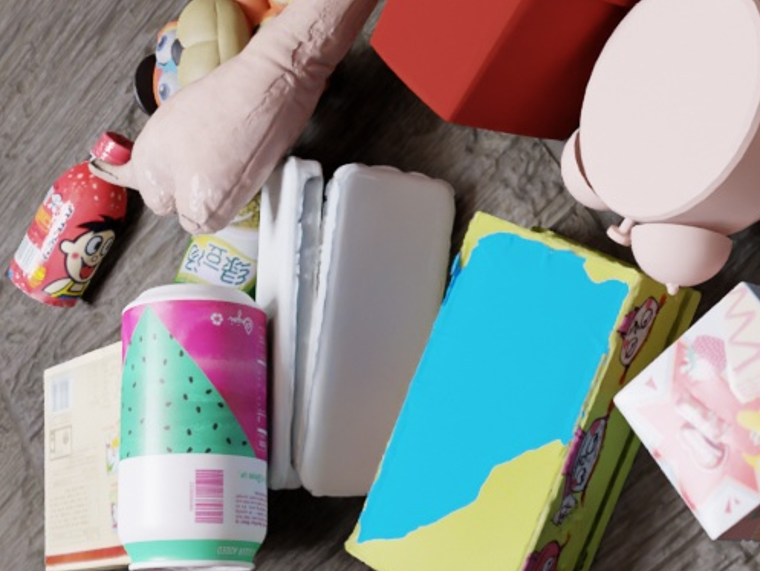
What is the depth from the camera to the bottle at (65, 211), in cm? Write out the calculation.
Edge pixels: (125, 137), (36, 301)
Physical span across the line of sight ~ 14.4 cm
Span in pixels = sqrt((125 - 36)**2 + (301 - 137)**2) = 187 px
Focal length ~ 1400 px
Distance from the camera = focal length * physical span / span in pixels = 1400 * 14.4 / 187 = 107.8 cm
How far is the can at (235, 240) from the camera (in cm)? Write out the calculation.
Edge pixels: (272, 186), (247, 294)
Physical span across the line of sight ~ 7.7 cm
Span in pixels = sqrt((272 - 247)**2 + (294 - 186)**2) = 111 px
Distance from the camera = focal length * physical span / span in pixels = 1400 * 7.7 / 111 = 97.1 cm
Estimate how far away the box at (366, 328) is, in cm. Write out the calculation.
Edge pixels: (362, 164), (328, 497)
Physical span across the line of sight ~ 21.3 cm
Span in pixels = sqrt((362 - 328)**2 + (497 - 164)**2) = 335 px
Distance from the camera = focal length * physical span / span in pixels = 1400 * 21.3 / 335 = 89.0 cm
